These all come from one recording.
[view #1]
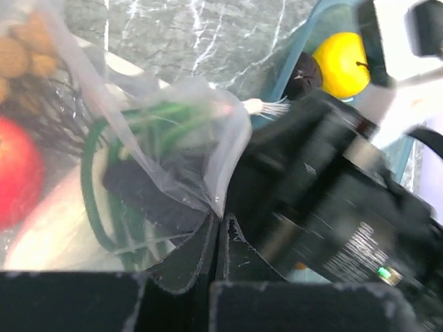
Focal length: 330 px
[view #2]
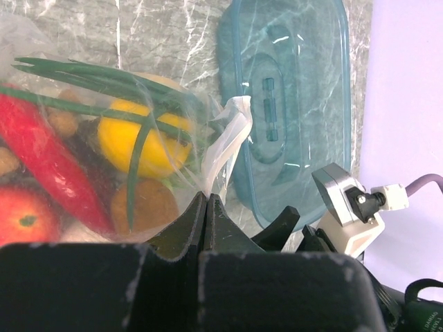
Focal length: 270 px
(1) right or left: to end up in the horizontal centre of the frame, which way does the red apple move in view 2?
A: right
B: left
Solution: A
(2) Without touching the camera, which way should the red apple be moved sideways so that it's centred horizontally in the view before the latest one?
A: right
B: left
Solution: A
